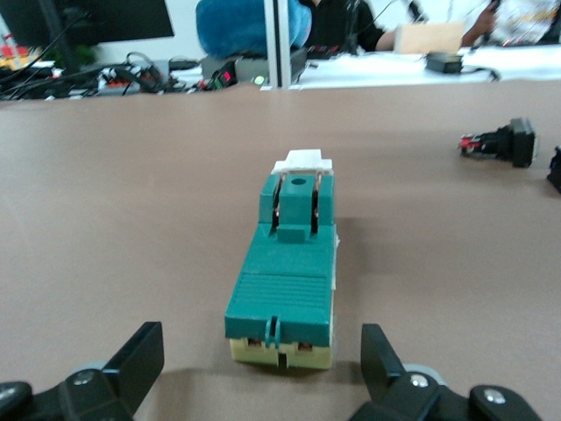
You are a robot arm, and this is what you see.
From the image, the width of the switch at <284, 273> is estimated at 4cm.
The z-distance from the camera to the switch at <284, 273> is 16cm.
